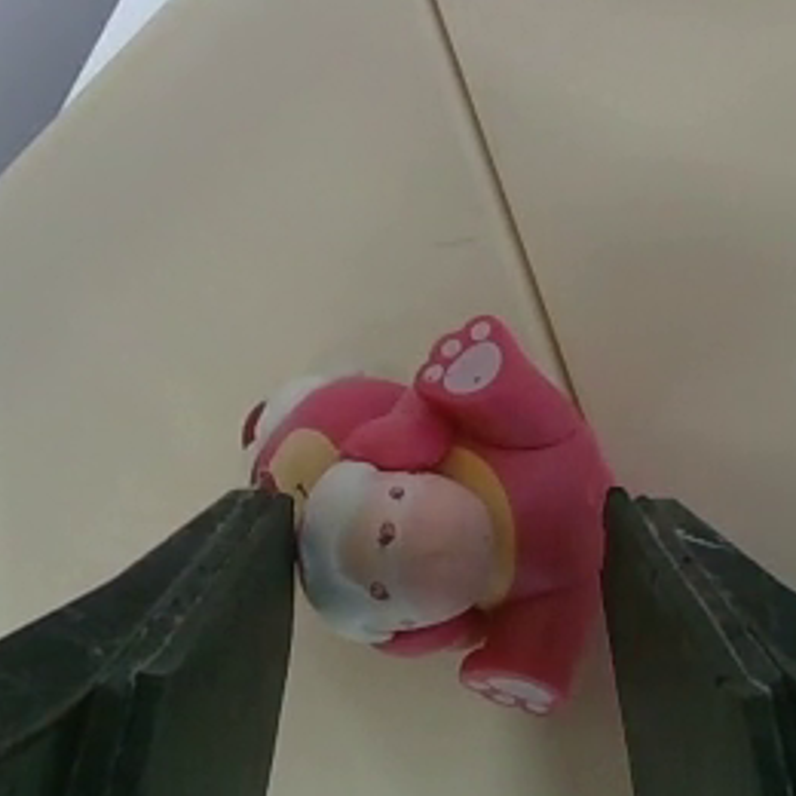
Width across the pink toy, please. Answer in cm. Leave out the unit.
=> 4.2
Please tell me the depth of the pink toy as seen from the camera. Answer in cm. Leave out the unit.
=> 14.6
